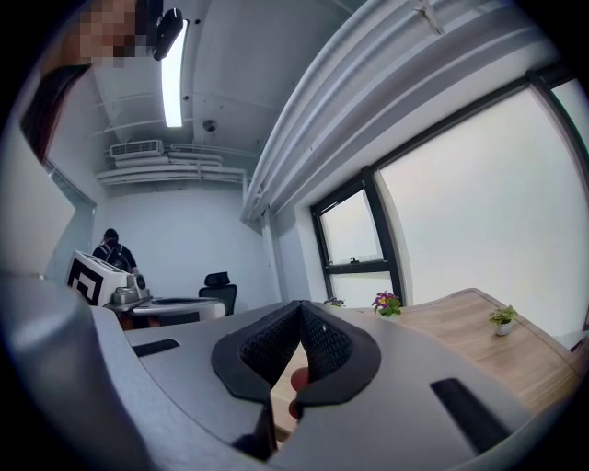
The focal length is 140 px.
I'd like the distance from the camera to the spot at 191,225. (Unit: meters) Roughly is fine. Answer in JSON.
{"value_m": 2.0}
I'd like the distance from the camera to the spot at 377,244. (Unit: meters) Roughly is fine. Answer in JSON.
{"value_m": 1.2}
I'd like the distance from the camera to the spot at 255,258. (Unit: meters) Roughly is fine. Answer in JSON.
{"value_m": 2.5}
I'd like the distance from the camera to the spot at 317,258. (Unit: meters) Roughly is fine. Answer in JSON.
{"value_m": 1.8}
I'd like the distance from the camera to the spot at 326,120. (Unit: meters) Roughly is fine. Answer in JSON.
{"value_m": 0.8}
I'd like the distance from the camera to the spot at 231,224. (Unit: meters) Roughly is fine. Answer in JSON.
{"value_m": 2.4}
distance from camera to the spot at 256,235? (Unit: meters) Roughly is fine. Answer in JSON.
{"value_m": 2.6}
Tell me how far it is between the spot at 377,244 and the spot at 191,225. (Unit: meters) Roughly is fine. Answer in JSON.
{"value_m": 2.7}
